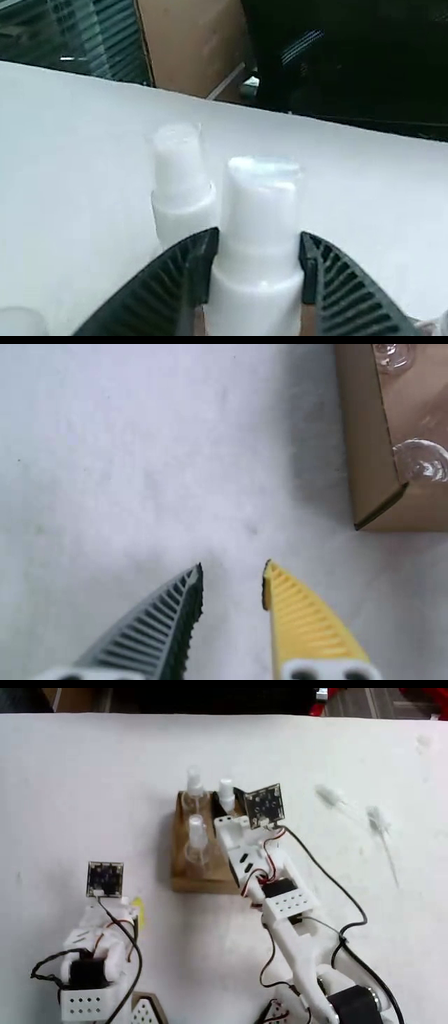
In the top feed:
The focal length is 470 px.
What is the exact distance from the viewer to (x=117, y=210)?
14.71 inches

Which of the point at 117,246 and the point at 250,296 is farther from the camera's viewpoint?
the point at 117,246

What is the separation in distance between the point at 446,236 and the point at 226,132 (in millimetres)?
214

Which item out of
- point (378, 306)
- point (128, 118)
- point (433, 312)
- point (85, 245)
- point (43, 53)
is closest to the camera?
point (378, 306)

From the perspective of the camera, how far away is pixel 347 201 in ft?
1.18

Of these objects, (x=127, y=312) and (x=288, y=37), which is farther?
(x=288, y=37)

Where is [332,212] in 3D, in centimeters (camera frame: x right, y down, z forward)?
(8.1, 3.4, 35.1)

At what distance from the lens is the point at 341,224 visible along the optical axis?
340 millimetres

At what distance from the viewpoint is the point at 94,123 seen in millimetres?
481

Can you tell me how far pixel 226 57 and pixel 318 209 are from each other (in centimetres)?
91.9

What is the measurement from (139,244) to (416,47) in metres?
0.37

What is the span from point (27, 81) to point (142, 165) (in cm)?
23.9

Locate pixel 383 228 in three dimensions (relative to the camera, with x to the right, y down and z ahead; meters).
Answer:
(0.114, 0.044, 0.334)

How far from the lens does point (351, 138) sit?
0.42 m

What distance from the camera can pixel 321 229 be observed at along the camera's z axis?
337 millimetres

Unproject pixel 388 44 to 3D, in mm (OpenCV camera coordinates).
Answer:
(182, -136, 520)

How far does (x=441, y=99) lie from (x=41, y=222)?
1.425 ft

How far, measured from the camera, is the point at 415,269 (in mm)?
303

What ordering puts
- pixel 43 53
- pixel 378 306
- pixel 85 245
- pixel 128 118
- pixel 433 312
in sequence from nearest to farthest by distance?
1. pixel 378 306
2. pixel 433 312
3. pixel 85 245
4. pixel 128 118
5. pixel 43 53

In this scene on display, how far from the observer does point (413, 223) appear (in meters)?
0.34

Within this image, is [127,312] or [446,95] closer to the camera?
[127,312]

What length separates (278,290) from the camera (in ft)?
0.40

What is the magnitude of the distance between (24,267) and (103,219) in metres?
0.06
